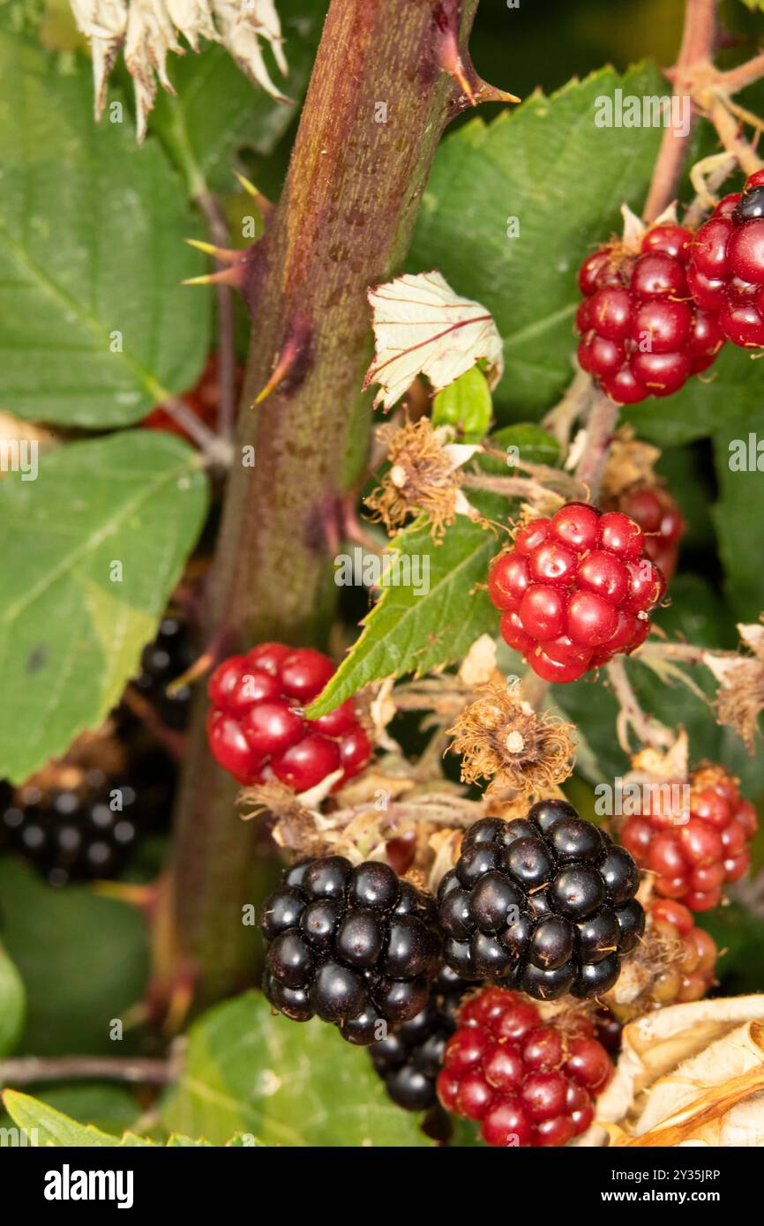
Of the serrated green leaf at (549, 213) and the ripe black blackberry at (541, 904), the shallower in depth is the ripe black blackberry.
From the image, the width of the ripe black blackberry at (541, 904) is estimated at 1.9 cm.
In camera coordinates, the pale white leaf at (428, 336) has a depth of 17.4 cm.
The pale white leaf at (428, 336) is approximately 1.3 cm in width.
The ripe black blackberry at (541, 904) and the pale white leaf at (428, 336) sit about 5.7 cm from each other.
